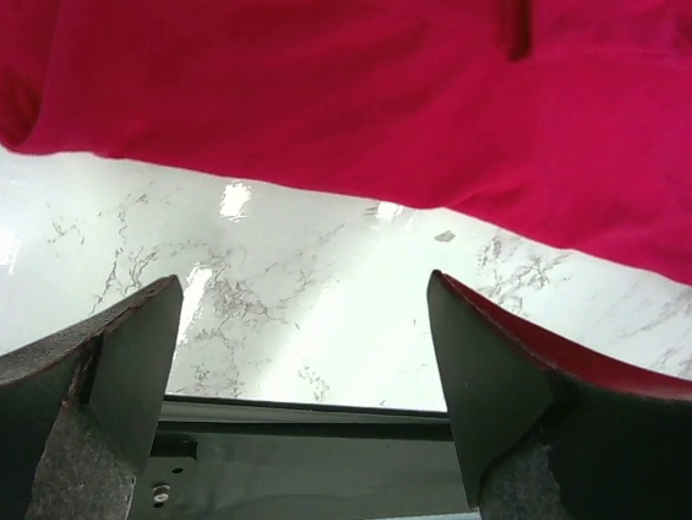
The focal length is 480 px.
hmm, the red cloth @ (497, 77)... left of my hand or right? right
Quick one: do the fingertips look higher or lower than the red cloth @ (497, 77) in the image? lower
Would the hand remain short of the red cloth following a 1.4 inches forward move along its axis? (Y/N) Y
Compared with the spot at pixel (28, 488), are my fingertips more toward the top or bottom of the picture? top
